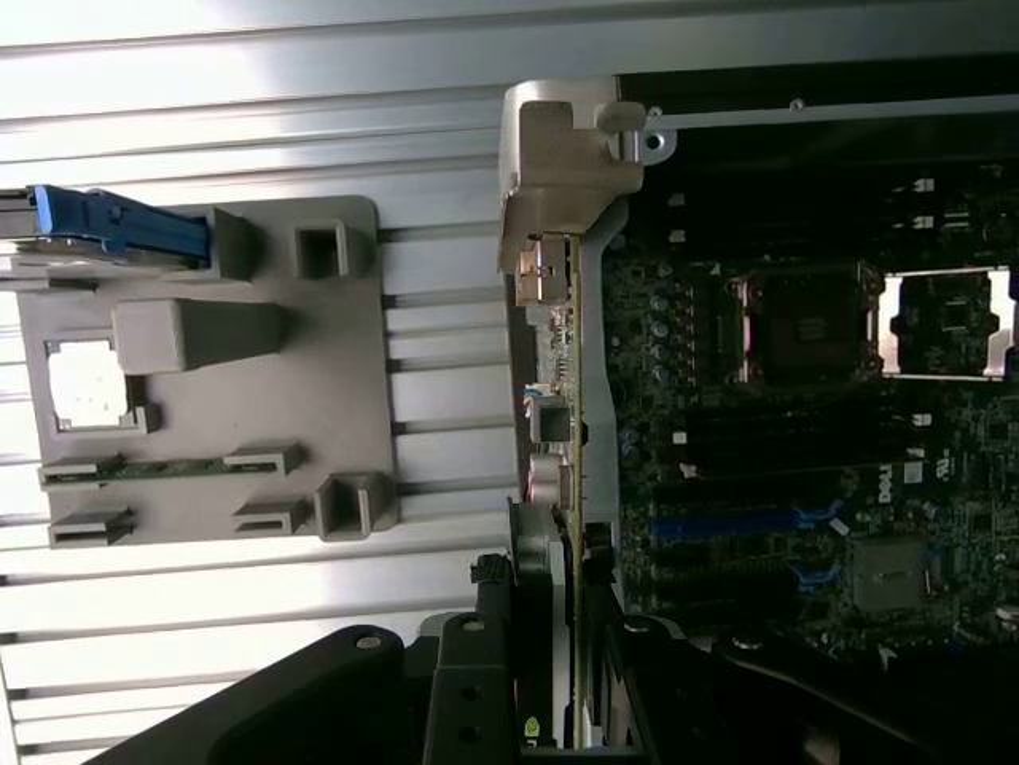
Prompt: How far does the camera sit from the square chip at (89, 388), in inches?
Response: around 14.5 in

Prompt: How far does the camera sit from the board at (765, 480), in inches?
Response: around 15.1 in

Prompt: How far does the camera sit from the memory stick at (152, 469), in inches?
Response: around 14.9 in

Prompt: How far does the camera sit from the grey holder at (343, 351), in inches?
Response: around 15.2 in

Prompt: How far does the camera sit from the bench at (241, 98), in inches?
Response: around 14.5 in

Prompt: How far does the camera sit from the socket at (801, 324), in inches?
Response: around 14.7 in

